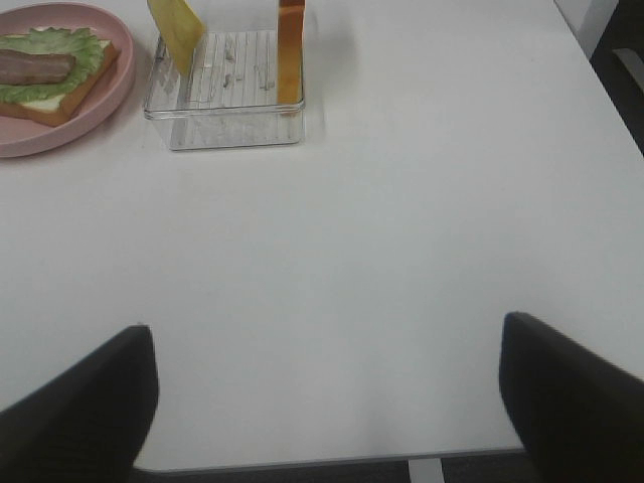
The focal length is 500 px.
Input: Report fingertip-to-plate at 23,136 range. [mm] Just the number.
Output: 437
